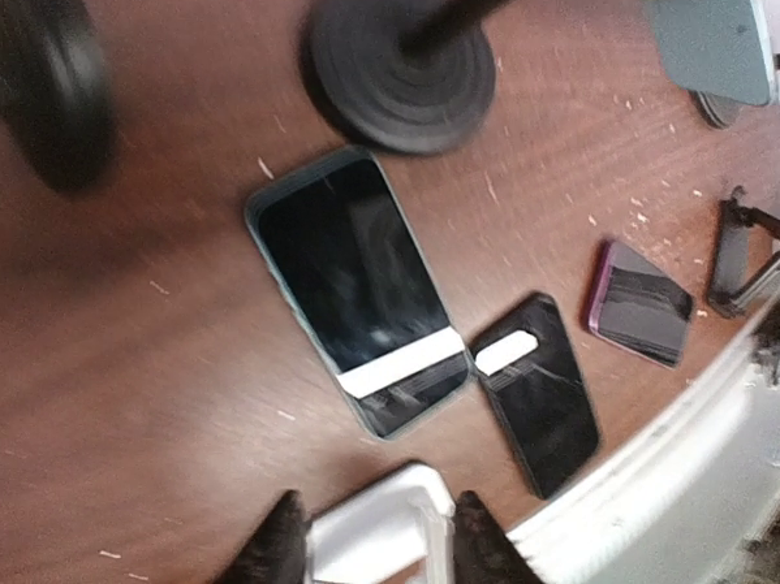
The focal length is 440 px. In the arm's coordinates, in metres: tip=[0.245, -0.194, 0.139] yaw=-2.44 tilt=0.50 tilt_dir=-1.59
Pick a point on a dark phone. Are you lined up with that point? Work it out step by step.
Dark phone: at (529, 372)
Going straight down, the gripper lands at: (290, 375)
Error right in the image: about 0.149 m
Error up in the image: about -0.011 m
Image right, in the arm's axes = (cos(yaw), sin(yaw)) = (cos(-2.44), sin(-2.44)) = (-0.764, -0.645)
Image up, in the arm's axes = (-sin(yaw), cos(yaw)) = (0.645, -0.764)
Move = error right * image right + error up * image up = 0.149 * (-0.764, -0.645) + (-0.011) * (0.645, -0.764) = (-0.121, -0.088) m
New position = tip + move = (0.245, -0.194) + (-0.121, -0.088) = (0.124, -0.282) m
Length of the move = sqrt((-0.121)^2 + (-0.088)^2) = 0.150 m
Lined up (within 0.02 m)? 0.150 >= 0.02, so no
